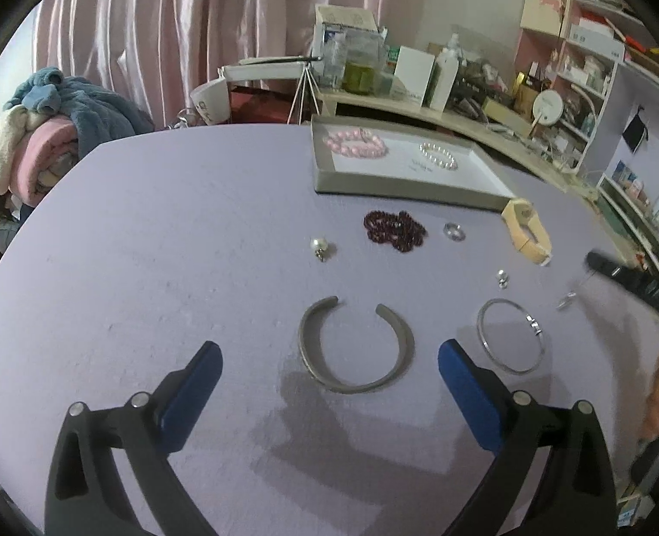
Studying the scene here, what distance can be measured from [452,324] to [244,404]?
0.150 metres

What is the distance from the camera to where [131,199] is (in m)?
0.235

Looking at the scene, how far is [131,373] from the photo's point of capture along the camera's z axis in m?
0.124

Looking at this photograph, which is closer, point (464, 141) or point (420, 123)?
point (464, 141)

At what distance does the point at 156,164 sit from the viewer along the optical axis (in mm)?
286

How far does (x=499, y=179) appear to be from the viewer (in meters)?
0.344

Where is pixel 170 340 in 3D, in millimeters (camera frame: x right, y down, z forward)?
(-103, 46, 145)

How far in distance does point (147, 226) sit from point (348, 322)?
206 millimetres

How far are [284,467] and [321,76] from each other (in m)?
0.817

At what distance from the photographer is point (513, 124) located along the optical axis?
0.733 meters

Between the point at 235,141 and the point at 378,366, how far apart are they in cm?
34.9

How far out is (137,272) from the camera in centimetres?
17.5

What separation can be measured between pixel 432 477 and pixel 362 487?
41 millimetres

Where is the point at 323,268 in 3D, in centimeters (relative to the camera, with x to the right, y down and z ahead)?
(-0.4, 0.0, 19.8)

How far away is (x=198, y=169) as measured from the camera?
27.9cm

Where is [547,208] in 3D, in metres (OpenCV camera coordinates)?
(0.393, -0.109, 0.348)

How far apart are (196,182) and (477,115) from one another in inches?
37.96

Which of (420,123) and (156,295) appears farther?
(420,123)

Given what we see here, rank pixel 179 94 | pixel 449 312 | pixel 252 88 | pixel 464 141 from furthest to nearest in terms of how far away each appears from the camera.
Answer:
pixel 179 94 > pixel 252 88 > pixel 464 141 > pixel 449 312

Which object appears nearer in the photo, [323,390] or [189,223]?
[323,390]

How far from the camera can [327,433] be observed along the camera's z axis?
123mm

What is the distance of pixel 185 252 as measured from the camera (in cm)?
19.4

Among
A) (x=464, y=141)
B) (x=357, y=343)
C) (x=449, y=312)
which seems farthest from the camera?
(x=464, y=141)
